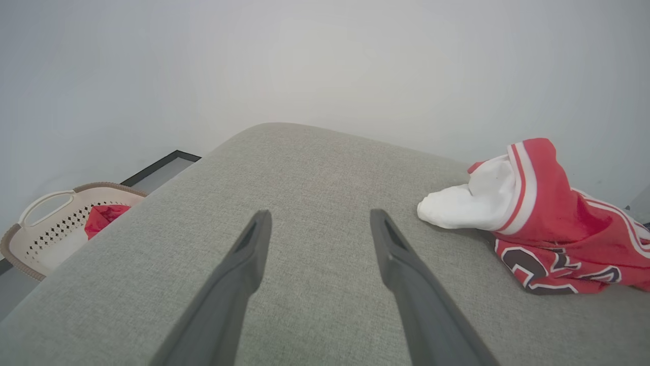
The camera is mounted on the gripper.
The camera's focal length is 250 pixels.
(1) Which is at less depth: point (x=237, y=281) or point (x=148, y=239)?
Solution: point (x=237, y=281)
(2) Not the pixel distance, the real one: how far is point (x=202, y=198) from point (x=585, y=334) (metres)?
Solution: 0.393 m
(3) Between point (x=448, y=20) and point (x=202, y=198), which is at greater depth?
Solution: point (x=448, y=20)
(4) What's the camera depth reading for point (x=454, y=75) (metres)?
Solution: 0.540 m
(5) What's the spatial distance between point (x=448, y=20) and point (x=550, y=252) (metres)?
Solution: 0.462 m
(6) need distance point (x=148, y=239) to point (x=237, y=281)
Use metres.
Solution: 0.234 m
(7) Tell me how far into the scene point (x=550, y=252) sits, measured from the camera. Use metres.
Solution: 0.216 m
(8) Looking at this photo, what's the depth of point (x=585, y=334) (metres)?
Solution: 0.193 m
